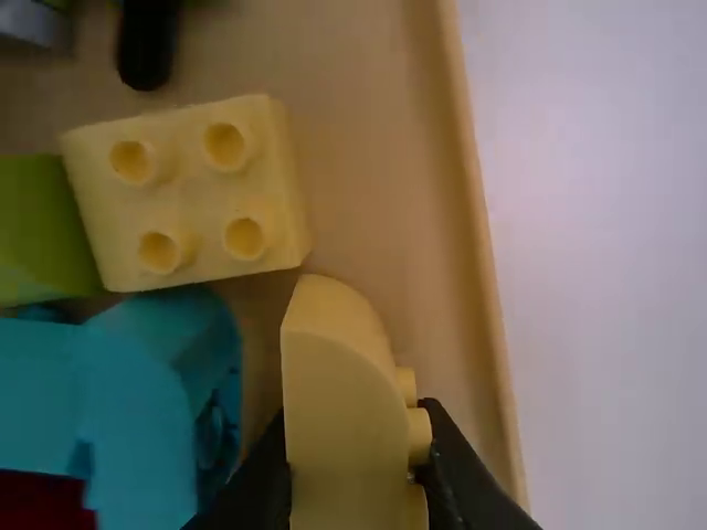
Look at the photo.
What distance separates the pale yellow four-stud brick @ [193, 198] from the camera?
About 7.8 cm.
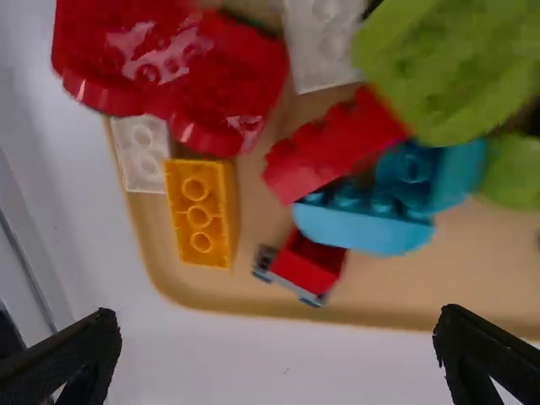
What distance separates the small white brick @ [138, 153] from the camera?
About 18.4 cm.
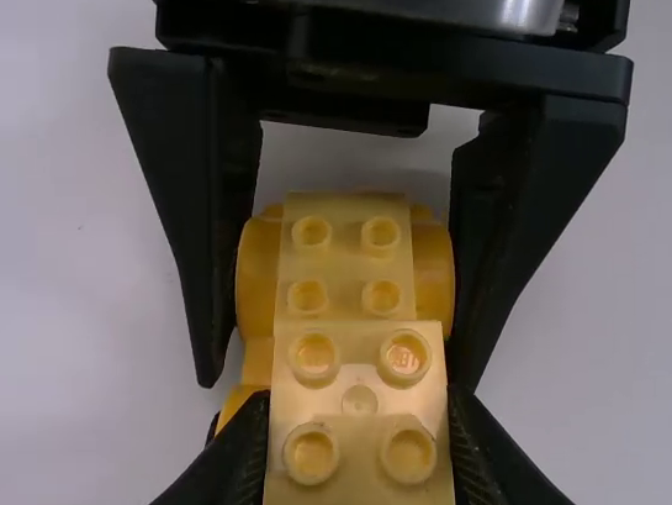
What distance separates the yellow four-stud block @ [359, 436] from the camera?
About 8.4 cm.
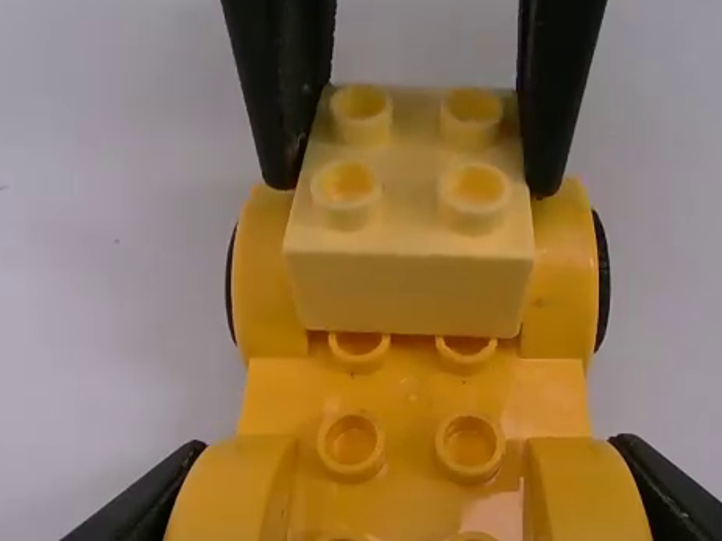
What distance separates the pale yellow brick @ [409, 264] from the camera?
About 7.8 cm.
